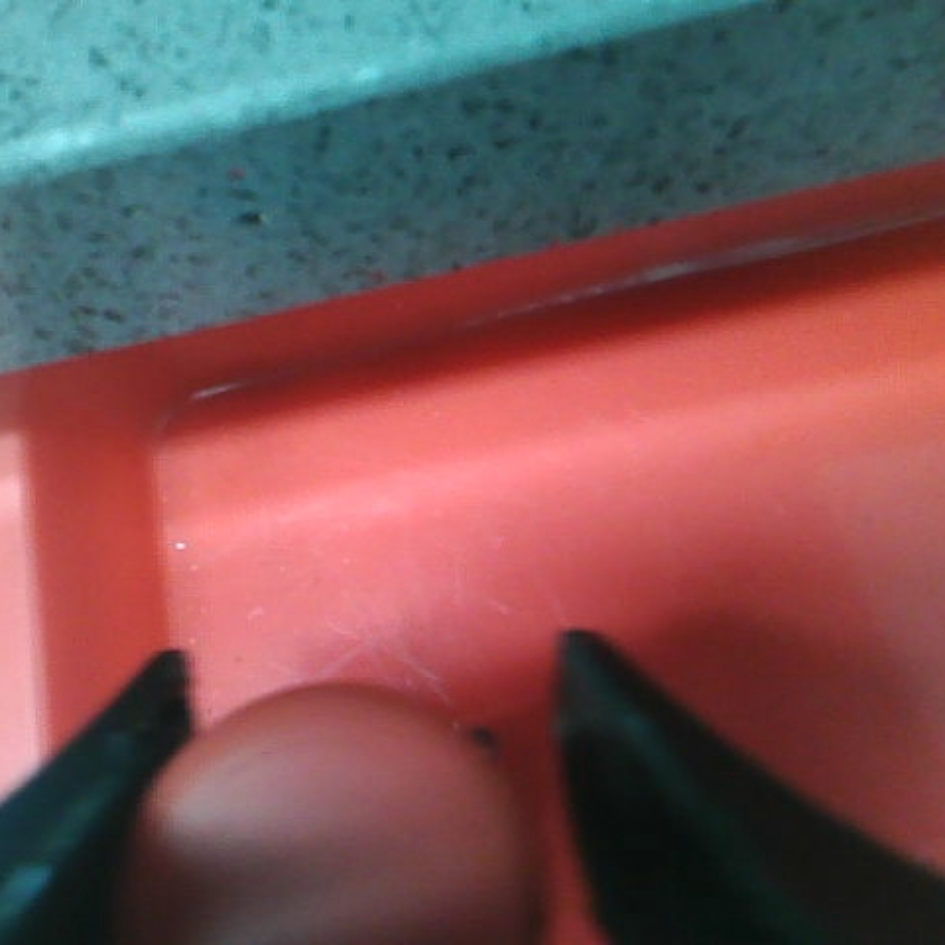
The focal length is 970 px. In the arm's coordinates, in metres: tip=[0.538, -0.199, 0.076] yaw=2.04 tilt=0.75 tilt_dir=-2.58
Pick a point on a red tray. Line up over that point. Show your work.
Red tray: at (733, 467)
Going straight down, the gripper lands at: (390, 715)
Error right in the picture ≈ 0.057 m
Error up in the picture ≈ 0.044 m
Picture right, in the arm's axes = (cos(yaw), sin(yaw)) = (cos(2.04), sin(2.04)) = (-0.452, 0.892)
Picture up, in the arm's axes = (-sin(yaw), cos(yaw)) = (-0.892, -0.452)
Move = error right × picture right + error up × picture up = 0.057 × (-0.452, 0.892) + 0.044 × (-0.892, -0.452) = (-0.065, 0.031) m
Target = tip + move = (0.538, -0.199) + (-0.065, 0.031) = (0.473, -0.168) m
Distance to move = √((-0.065)² + 0.031²) = 0.072 m
Lined up before the move (within 0.02 m)? 0.072 ≥ 0.02, so no
